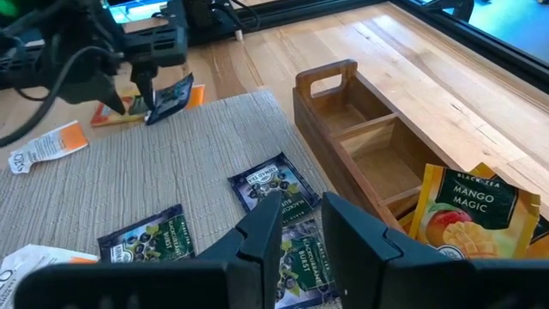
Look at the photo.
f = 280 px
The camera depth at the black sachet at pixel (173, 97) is 14.8 inches.
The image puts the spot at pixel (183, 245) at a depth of 9.5 inches.
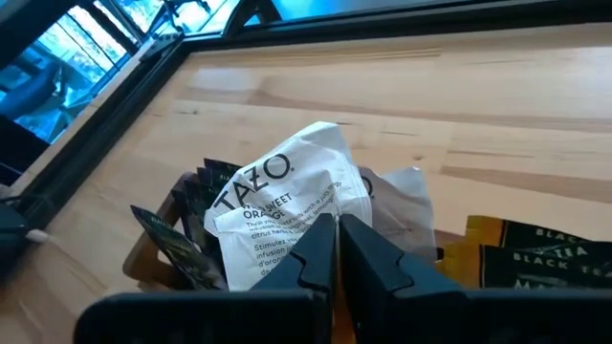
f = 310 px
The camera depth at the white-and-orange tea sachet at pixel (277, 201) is 4.7 inches.
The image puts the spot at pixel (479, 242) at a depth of 4.3 inches.
